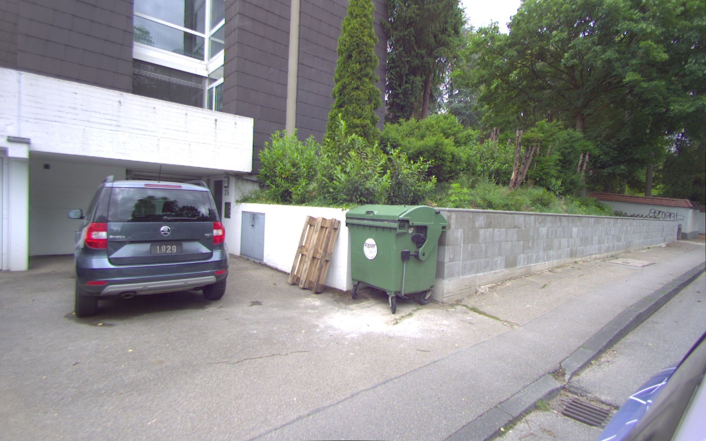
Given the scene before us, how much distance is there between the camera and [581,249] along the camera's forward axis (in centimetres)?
940

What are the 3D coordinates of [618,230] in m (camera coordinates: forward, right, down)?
(11.68, 8.65, 0.44)

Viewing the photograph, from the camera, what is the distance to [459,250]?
5.83 metres

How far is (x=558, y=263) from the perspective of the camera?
28.1ft

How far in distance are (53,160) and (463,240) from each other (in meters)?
9.24

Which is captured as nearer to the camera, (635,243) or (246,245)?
(246,245)

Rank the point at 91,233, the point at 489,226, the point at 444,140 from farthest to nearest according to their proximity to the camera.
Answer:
the point at 444,140 → the point at 489,226 → the point at 91,233

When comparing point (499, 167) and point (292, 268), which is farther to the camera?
point (499, 167)

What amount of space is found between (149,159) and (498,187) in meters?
10.3

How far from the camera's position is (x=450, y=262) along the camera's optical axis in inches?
223

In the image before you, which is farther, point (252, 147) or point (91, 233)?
point (252, 147)

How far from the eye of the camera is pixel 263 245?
8.26 m

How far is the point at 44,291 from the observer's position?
535cm

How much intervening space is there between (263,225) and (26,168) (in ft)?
14.8

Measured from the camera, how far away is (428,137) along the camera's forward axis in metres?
8.42

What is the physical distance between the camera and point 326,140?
6.94m

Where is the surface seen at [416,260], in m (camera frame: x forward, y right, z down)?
(5.10, 0.95, 0.60)

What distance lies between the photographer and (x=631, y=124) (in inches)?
717

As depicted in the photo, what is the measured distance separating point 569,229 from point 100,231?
9.54 metres

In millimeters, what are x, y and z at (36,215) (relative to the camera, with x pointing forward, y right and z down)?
(8337, -7110, -27)

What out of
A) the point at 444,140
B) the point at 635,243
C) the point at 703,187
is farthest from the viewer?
the point at 703,187

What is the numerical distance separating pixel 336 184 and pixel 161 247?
2.96 metres

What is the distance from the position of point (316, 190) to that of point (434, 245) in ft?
10.0
